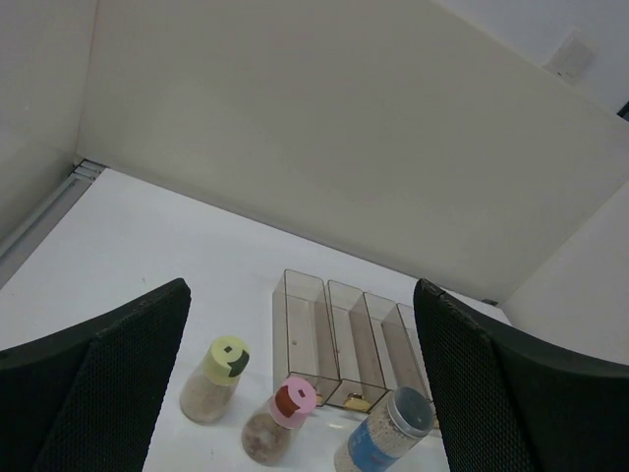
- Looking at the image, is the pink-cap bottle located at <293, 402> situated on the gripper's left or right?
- In this image, the pink-cap bottle located at <293, 402> sits on the gripper's left.
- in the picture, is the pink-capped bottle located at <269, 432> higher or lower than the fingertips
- In the picture, the pink-capped bottle located at <269, 432> appears lower than the fingertips.
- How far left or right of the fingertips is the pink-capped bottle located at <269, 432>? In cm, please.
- The lateral move that lines the hand up with the pink-capped bottle located at <269, 432> is 4.7 cm to the left.
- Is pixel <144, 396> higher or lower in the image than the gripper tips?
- Pixel <144, 396> is lower in the image.
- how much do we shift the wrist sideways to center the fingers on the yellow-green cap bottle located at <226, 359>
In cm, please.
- The lateral offset of the yellow-green cap bottle located at <226, 359> from the gripper fingertips is 9.5 cm to the left.
